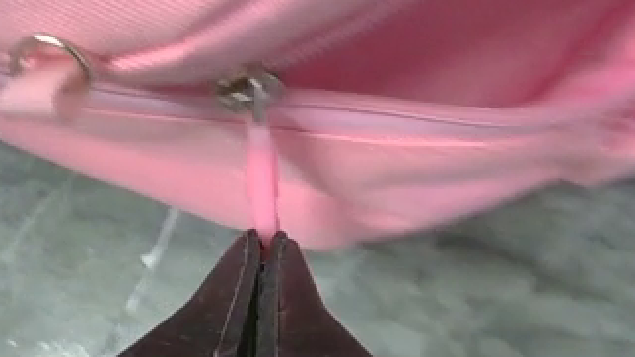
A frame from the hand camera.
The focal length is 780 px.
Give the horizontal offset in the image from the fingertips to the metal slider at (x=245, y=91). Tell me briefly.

0.3cm to the left, more or less.

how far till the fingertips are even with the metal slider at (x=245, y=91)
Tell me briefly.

The metal slider at (x=245, y=91): 1.6cm.

